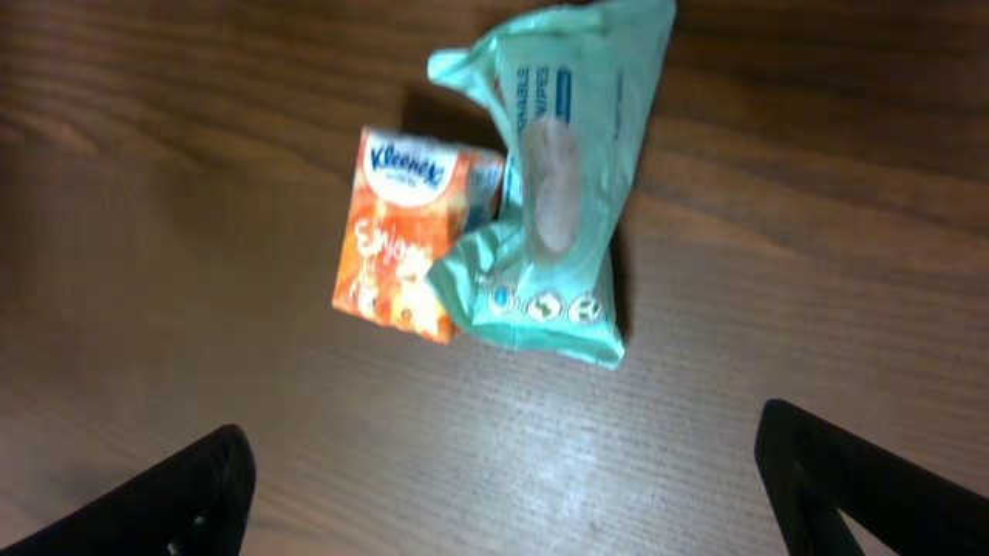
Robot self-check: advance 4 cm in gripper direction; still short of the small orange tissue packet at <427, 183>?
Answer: Yes.
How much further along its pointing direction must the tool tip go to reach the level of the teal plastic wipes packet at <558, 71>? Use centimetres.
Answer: Around 9.6 cm to go.
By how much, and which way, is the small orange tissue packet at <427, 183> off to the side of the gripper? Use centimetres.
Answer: From here, 2.3 cm to the left.
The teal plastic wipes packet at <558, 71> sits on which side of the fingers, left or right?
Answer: Right for the teal plastic wipes packet at <558, 71>.
